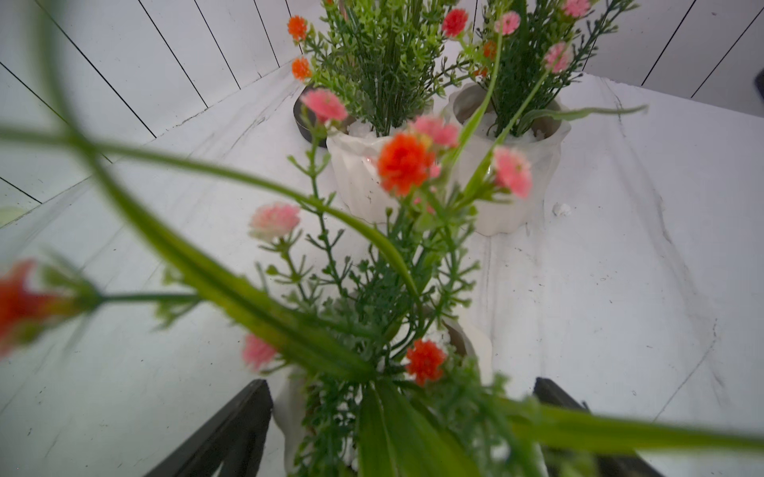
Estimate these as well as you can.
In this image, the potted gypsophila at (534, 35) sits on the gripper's right.
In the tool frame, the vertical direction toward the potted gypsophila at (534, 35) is up.
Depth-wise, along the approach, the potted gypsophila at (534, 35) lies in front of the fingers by 10.6 cm.
